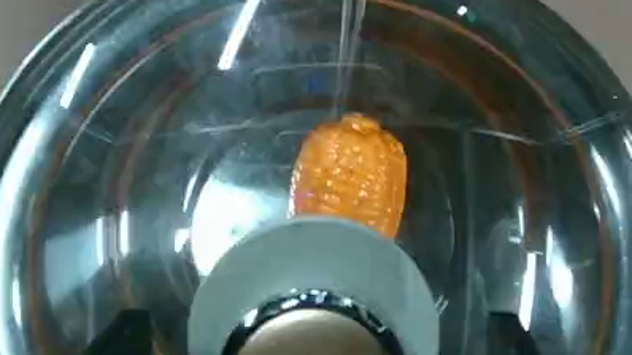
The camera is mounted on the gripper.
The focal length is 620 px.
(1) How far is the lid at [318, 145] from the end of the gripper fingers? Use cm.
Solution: 10.8 cm
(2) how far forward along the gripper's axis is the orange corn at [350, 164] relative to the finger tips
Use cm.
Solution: 9.9 cm
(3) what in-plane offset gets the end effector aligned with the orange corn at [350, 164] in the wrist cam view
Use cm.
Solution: Right: 0.5 cm / up: 2.3 cm
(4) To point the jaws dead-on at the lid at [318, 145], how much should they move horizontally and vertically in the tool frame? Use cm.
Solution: Left: 0.9 cm / up: 3.0 cm
